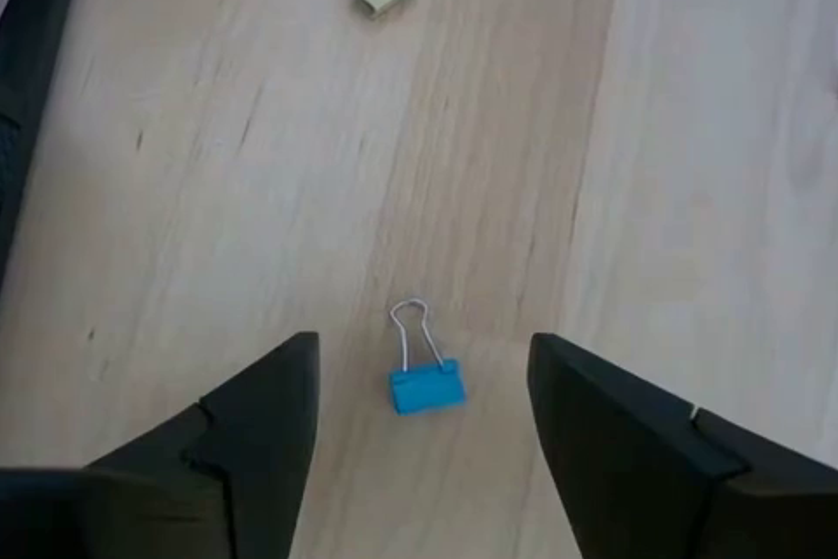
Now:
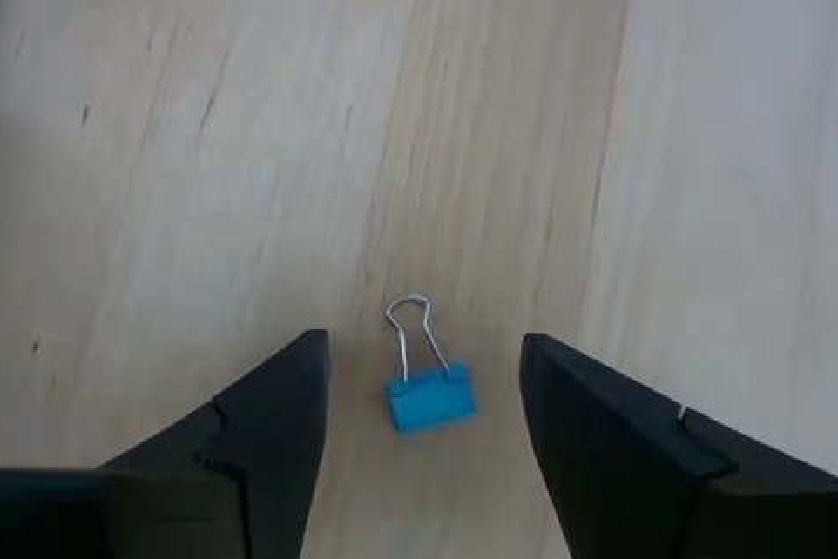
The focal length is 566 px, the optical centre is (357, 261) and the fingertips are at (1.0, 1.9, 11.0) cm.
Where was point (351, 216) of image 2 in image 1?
[362, 230]
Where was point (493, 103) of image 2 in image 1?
[485, 140]
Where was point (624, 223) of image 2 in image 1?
[597, 243]
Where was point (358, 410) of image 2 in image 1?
[365, 394]
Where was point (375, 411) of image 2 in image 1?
[379, 396]
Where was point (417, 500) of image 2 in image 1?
[414, 475]
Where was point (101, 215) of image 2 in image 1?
[151, 224]
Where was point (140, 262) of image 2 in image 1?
[182, 264]
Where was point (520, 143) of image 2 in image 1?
[507, 174]
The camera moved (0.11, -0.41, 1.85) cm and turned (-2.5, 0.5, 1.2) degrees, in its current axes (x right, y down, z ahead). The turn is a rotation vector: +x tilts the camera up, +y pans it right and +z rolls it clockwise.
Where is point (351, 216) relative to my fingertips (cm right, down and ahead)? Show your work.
In image 1: (362, 230)
Lens distortion: small
With the camera's turn undone = (362, 230) rotated by (2.5, -0.5, -1.2) degrees = (356, 205)
Disparity in y = 205 - 216 = -11 px
Pixels from centre = 205 - 261 = -56 px
Depth = (focal length × move down - pixels from centre × move ahead) / disparity = (566 × (-0.41) - (-56) × 1.85) / (-11) = (-232.06 - (-103.6)) / (-11) = -128.46 / (-11) = 11.7 cm
Right of the camera = (x - centre x) × depth / focal length = (351 - 357) × 11.7 / 566 = -0.1 cm
Down from the camera = (y - centre y) × depth / focal length = (216 - 261) × 11.7 / 566 = -0.9 cm
From the fingertips = (right, down, depth) - fingertips = (-0.1, -0.9, 11.7) - (1.0, 1.9, 11.0) = (-1.1, -2.8, 0.7) cm
Between the fingers? no
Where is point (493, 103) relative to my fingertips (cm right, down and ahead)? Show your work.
In image 1: (485, 140)
Lens distortion: small
With the camera's turn undone = (485, 140) rotated by (2.5, -0.5, -1.2) degrees = (478, 112)
Disparity in x = 478 - 493 = -15 px
Pixels from centre = 478 - 357 = 121 px
Depth = (focal length × move right - pixels from centre × move ahead) / disparity = (566 × 0.11 - 121 × 1.85) / (-15) = (62.26 - 223.85) / (-15) = -161.59 / (-15) = 10.8 cm
Right of the camera = (x - centre x) × depth / focal length = (493 - 357) × 10.8 / 566 = 2.6 cm
Down from the camera = (y - centre y) × depth / focal length = (103 - 261) × 10.8 / 566 = -3.0 cm
From the fingertips = (right, down, depth) - fingertips = (2.6, -3.0, 10.8) - (1.0, 1.9, 11.0) = (1.6, -4.9, -0.2) cm
Between the fingers? no
